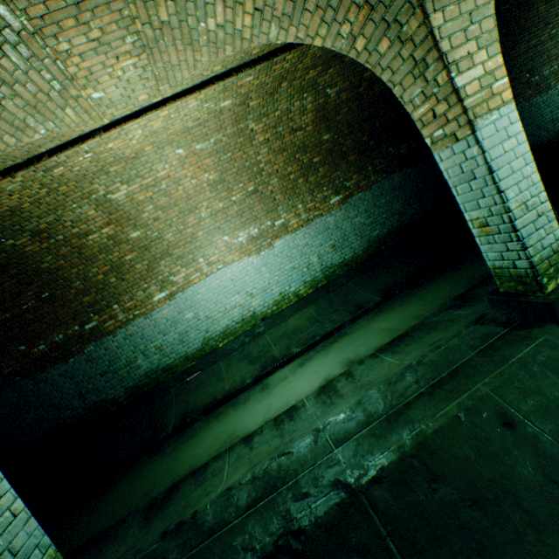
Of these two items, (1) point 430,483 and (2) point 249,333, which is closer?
(1) point 430,483

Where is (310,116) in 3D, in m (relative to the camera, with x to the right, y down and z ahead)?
(0.70, -3.67, 6.29)

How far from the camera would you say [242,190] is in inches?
259

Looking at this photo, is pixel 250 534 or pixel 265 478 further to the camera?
pixel 265 478

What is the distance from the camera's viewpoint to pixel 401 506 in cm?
186

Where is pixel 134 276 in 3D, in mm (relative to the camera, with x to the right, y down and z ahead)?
(-3315, -70, 6410)

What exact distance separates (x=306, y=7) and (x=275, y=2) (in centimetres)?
30

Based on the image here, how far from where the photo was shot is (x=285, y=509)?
2.14 meters

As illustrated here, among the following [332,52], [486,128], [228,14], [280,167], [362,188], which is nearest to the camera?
[486,128]

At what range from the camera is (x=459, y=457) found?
1.95m

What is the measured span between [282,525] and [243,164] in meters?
6.14

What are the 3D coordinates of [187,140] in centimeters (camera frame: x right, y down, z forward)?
(-172, -260, 522)

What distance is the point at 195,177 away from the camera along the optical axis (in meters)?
5.94

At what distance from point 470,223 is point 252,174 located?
486 centimetres

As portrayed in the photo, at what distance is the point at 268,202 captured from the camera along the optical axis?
6902 mm

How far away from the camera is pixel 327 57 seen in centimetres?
504

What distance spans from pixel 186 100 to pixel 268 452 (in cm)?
487

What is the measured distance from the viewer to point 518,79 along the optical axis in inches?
321

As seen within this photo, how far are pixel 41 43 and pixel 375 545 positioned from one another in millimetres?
4731

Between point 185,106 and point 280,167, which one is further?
point 280,167

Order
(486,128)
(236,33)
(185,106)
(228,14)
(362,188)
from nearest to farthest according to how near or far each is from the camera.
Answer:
(486,128), (228,14), (236,33), (185,106), (362,188)

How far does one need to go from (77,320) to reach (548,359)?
7802mm

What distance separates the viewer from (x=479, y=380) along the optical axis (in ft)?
7.61
